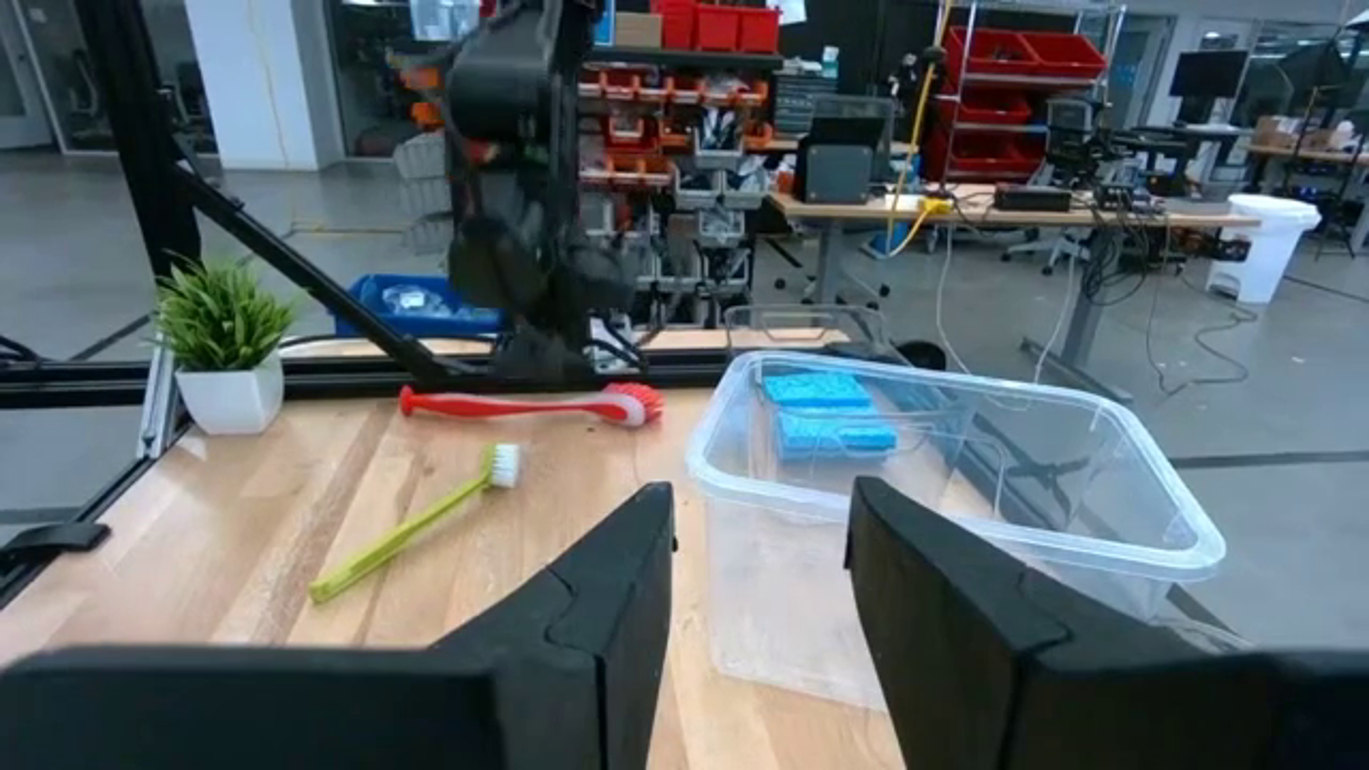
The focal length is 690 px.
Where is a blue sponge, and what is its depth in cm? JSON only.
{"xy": [824, 388], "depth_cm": 49.8}
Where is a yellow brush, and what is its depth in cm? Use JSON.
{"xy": [501, 452], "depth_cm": 58.6}
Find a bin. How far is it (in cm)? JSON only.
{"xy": [1252, 276], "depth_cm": 382.0}
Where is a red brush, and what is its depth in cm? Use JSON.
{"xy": [629, 405], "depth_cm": 68.5}
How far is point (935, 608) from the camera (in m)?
0.075
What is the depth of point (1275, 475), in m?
2.347
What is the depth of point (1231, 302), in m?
4.116
